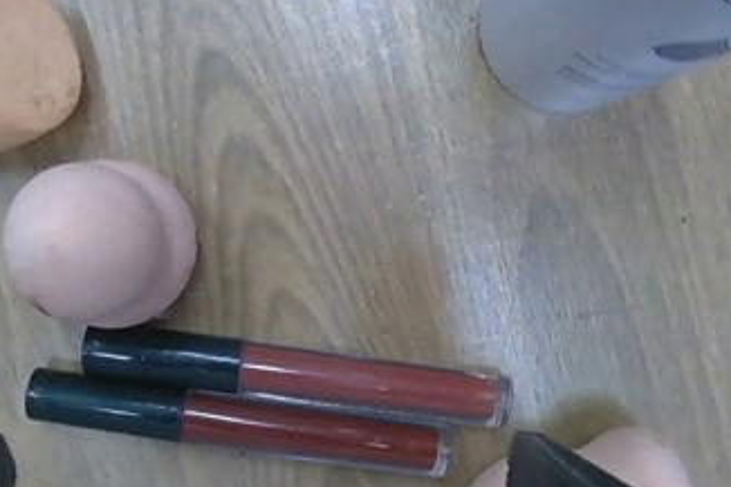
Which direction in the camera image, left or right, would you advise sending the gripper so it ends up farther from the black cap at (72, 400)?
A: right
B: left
A: right

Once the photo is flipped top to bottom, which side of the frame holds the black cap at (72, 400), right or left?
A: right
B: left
B: left

